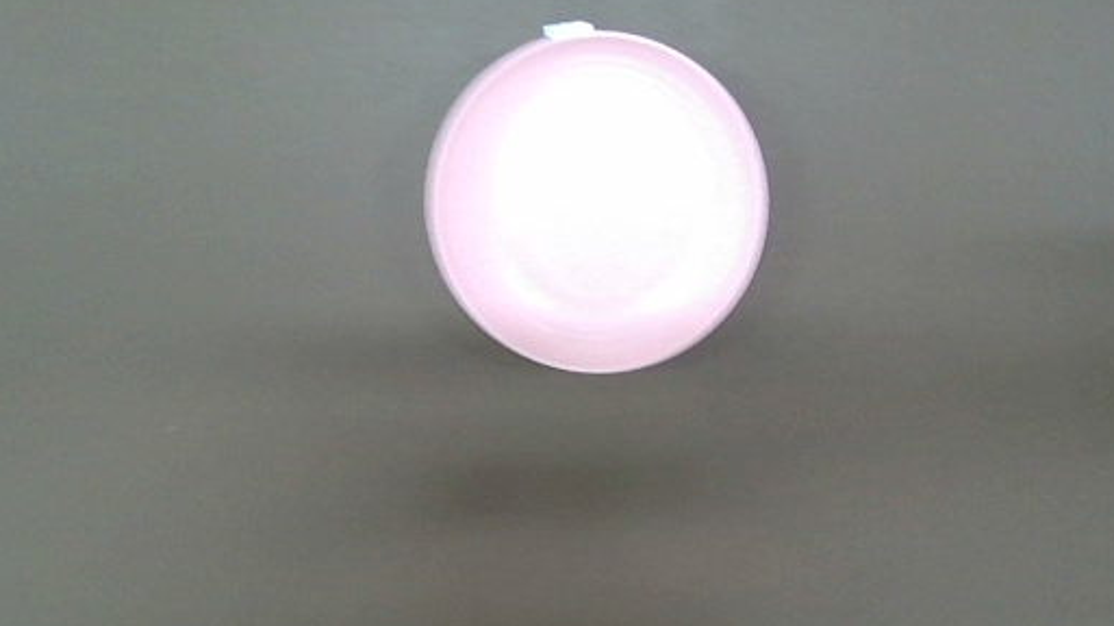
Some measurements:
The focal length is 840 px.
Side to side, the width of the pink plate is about 200 mm.
